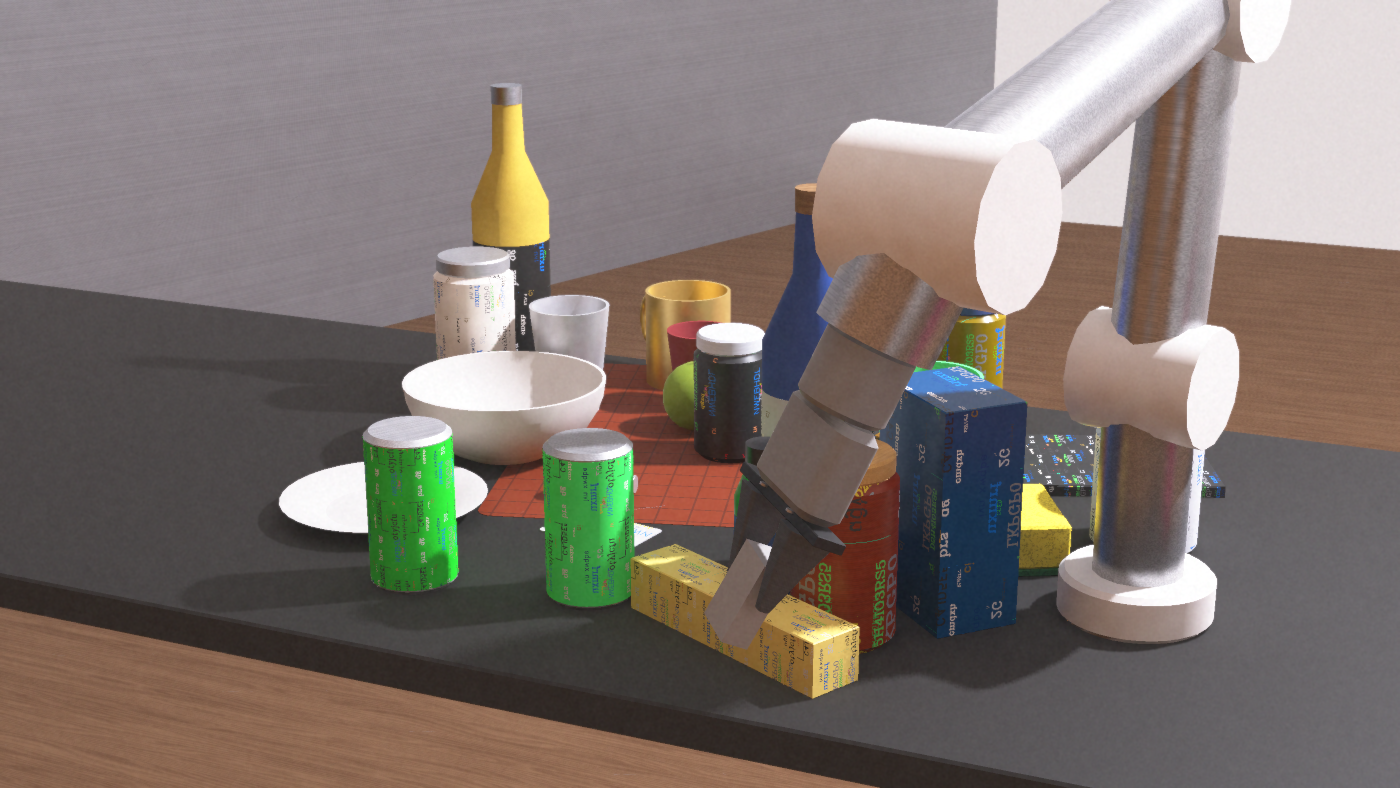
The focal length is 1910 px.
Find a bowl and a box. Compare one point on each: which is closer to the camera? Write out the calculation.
Bowl: pixel (506, 391), depth: about 180.1 cm
Box: pixel (958, 500), depth: about 132.6 cm
Depths: 132.6 < 180.1
Closer to the camera: box
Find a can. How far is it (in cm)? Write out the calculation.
Pixel: (588, 518)
Edge pixels: (587, 428), (590, 610)
Size in pixels = sqrt((590 - 587)^2 + (610 - 428)^2) = 182 px
Actual size: about 13.3 cm
Distance = focal length * actual size / size in pixels = 1910 * 13.3 / 182 = 139.6 cm
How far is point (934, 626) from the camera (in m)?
1.354
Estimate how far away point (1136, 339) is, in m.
1.308
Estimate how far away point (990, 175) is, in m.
0.892
